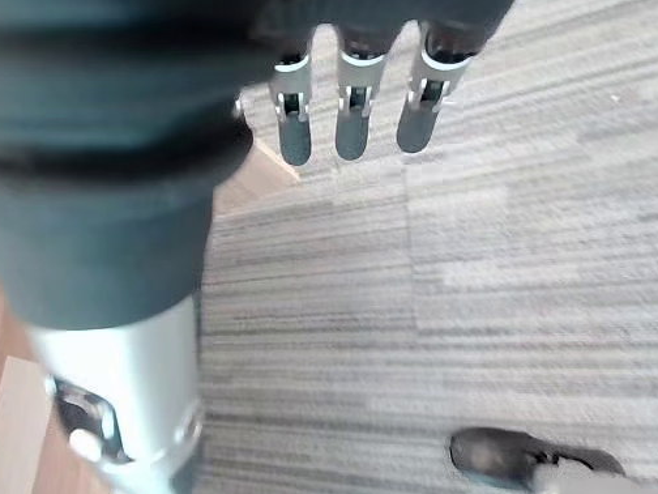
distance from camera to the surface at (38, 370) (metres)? 0.568 metres
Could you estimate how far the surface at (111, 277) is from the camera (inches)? 2.6 inches
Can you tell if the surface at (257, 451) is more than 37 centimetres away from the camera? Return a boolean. True
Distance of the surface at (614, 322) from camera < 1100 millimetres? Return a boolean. True
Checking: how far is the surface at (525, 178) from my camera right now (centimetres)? 60.1 centimetres
